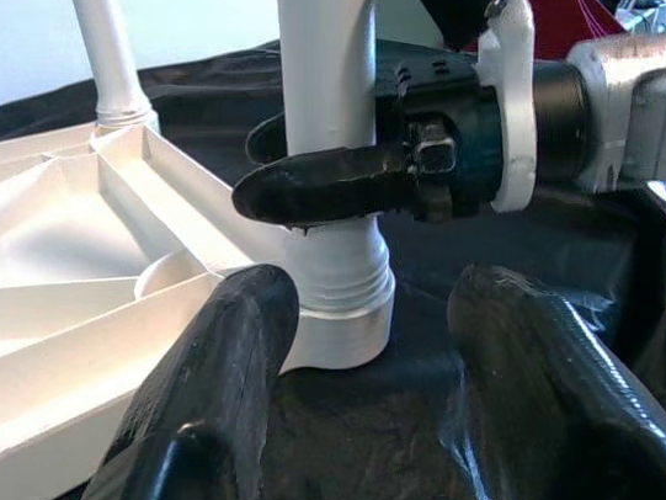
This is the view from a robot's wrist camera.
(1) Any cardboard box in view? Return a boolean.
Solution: false
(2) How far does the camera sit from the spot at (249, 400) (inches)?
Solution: roughly 2.7 in
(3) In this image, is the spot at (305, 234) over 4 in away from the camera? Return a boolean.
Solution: true
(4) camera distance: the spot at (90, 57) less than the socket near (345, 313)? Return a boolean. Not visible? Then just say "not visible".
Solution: false
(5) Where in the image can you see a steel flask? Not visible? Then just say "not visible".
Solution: not visible
